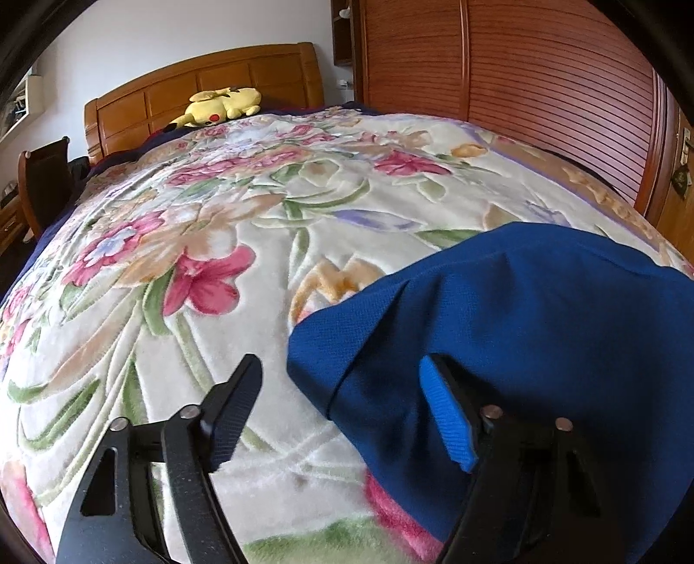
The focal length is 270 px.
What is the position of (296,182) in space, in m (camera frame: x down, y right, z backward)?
(-0.170, -0.066, -0.387)

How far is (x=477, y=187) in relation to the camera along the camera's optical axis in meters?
0.356

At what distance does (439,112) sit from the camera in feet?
2.643

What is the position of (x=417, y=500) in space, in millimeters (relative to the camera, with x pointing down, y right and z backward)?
(89, 34, -86)

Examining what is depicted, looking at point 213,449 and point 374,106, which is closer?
point 213,449

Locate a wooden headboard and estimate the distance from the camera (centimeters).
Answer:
(208, 87), 99.2 centimeters

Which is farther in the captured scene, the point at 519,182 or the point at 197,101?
the point at 197,101

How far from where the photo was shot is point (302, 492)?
0.333ft

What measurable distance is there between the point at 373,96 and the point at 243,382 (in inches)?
56.89

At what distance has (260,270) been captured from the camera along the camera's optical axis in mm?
232

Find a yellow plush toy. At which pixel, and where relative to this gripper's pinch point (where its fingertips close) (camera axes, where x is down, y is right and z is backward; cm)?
(217, 106), offset (-90.3, -56.8, -80.8)

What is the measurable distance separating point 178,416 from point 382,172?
16.72 inches

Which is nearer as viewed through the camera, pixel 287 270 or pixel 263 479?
pixel 263 479

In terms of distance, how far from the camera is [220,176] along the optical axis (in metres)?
0.481

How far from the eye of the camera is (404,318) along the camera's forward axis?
133 millimetres

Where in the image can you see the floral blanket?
(182, 243)

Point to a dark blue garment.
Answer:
(521,313)

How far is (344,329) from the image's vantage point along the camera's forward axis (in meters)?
0.136

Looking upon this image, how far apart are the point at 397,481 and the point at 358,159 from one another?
1.635 ft

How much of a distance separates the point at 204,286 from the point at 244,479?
0.167m

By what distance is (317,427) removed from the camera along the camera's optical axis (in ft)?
0.422
